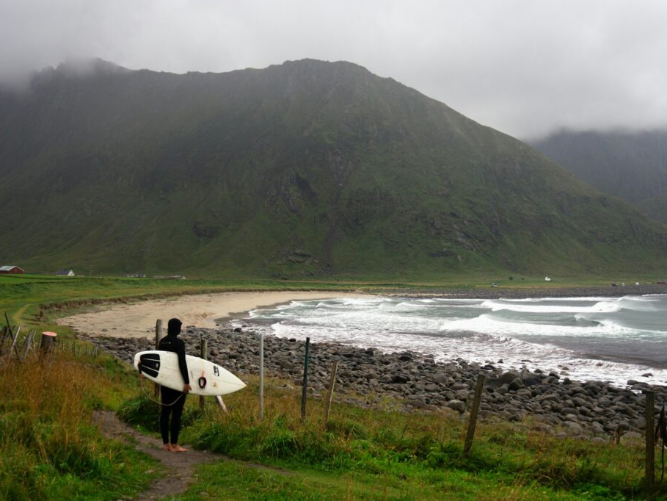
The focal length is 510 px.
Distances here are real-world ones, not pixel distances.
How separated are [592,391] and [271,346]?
58.7 ft

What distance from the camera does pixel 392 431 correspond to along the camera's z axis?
36.8 ft

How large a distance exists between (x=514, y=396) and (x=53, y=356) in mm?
16678

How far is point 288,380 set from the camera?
818 inches

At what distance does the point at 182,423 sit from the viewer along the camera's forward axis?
10.9 meters

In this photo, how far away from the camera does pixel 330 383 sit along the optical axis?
1102 centimetres

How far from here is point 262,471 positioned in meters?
8.12

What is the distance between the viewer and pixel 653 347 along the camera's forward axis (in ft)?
119

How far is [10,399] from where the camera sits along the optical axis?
8.06 metres

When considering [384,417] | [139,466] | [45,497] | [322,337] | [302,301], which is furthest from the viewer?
[302,301]

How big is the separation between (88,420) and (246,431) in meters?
2.79

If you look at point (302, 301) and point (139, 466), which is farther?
point (302, 301)

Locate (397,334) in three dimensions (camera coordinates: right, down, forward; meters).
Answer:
(5.14, 6.82, 41.55)

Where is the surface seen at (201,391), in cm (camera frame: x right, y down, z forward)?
(-266, 285, 1026)

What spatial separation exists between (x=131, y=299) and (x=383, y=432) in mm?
55500

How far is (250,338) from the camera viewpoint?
3595cm

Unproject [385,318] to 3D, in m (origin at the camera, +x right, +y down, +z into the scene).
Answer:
(5.45, 7.17, 54.03)

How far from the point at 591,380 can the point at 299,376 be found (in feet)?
44.3

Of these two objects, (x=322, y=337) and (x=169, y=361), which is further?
(x=322, y=337)

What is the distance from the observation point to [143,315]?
4781 centimetres

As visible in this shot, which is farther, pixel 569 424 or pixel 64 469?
pixel 569 424

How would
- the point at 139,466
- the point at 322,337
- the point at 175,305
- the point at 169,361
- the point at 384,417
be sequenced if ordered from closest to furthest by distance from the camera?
1. the point at 139,466
2. the point at 169,361
3. the point at 384,417
4. the point at 322,337
5. the point at 175,305

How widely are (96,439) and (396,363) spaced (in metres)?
20.6
